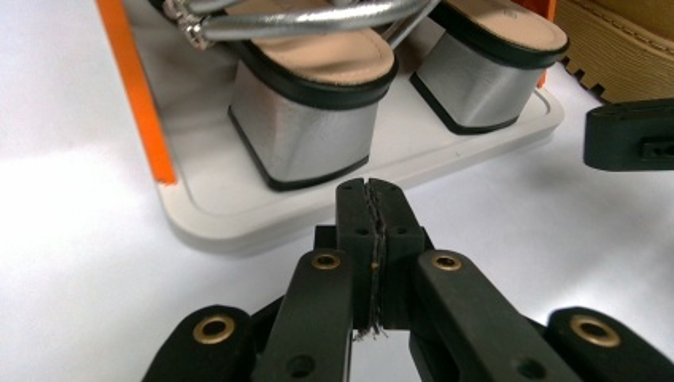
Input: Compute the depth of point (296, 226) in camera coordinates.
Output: 14.1 centimetres.
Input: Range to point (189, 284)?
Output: 12.2 centimetres.
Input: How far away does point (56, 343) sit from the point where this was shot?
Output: 10.4 centimetres.
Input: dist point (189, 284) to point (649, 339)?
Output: 19.6 centimetres.
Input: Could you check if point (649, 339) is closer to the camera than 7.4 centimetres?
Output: Nope.
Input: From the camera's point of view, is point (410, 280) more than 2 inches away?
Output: Yep.
